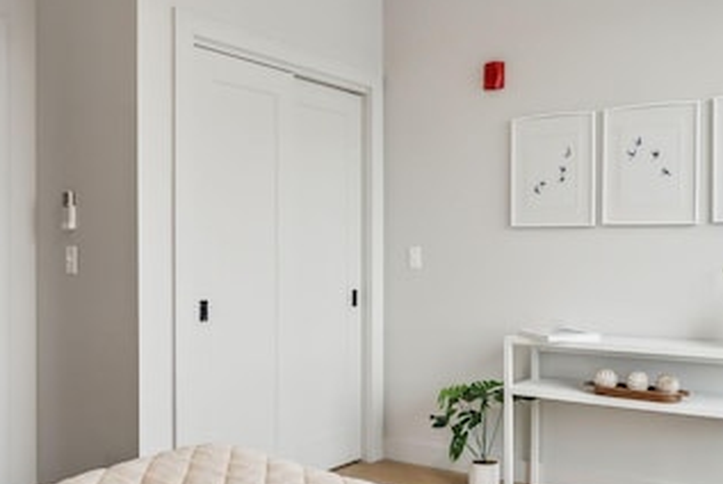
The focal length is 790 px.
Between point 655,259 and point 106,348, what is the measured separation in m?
2.28

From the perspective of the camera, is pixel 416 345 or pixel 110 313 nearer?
pixel 110 313

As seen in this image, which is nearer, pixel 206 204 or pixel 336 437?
pixel 206 204

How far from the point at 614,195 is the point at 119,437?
7.44 ft

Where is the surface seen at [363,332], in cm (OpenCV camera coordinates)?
(2, 48, 418)

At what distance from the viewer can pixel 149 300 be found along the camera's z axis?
3.06 metres

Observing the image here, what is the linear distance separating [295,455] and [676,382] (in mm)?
1765

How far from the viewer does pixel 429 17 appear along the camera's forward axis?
407 centimetres

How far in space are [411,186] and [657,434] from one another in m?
1.72

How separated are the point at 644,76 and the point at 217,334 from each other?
214cm

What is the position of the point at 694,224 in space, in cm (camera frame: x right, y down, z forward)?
(140, -7, 322)

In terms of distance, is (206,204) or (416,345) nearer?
(206,204)

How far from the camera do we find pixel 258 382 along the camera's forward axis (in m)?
3.59

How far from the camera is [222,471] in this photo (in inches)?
74.9

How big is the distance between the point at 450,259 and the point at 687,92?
4.51 ft

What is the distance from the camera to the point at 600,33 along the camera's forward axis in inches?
138

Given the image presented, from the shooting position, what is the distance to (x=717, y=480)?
3.15 metres

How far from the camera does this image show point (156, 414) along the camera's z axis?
3090 millimetres

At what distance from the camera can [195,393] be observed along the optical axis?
10.8ft

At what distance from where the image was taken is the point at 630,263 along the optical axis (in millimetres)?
3391

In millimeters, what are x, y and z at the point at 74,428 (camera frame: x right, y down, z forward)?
(-1137, 744, 3263)
